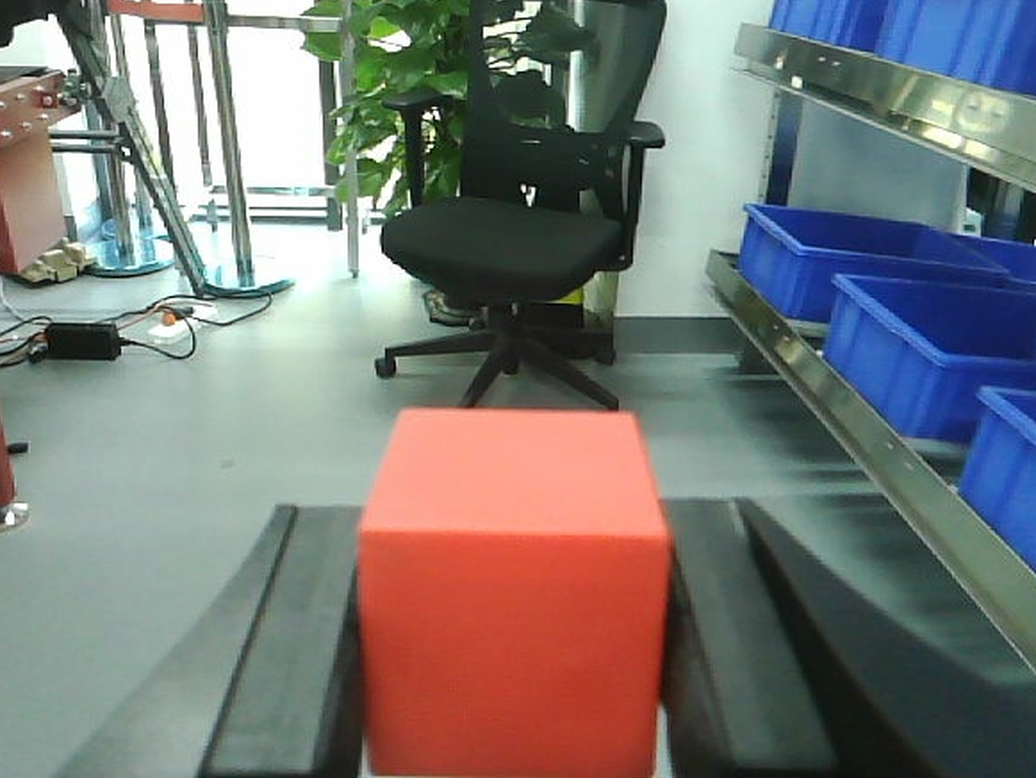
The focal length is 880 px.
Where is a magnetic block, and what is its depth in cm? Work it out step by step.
Location: (512, 571)
Edges: (358, 591), (665, 596)
Apparent size = sqrt((665 - 358)^2 + (596 - 591)^2) = 307 px
Actual size ≈ 3.0 cm
Depth = focal length * actual size / apparent size = 880 * 3.0 / 307 = 8.6 cm
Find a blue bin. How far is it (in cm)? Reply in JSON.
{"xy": [794, 250], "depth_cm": 179.1}
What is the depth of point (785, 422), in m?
2.11
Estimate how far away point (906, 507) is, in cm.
132.4
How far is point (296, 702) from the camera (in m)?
0.07
